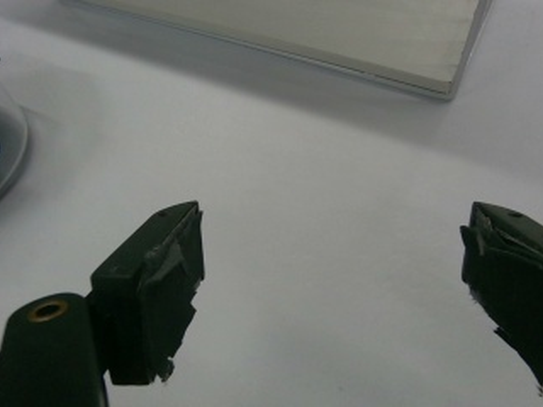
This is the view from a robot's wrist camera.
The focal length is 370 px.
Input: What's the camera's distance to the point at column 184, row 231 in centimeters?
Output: 8.7 cm
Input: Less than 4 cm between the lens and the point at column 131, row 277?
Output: Nope
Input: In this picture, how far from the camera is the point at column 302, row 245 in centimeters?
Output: 20.9 cm
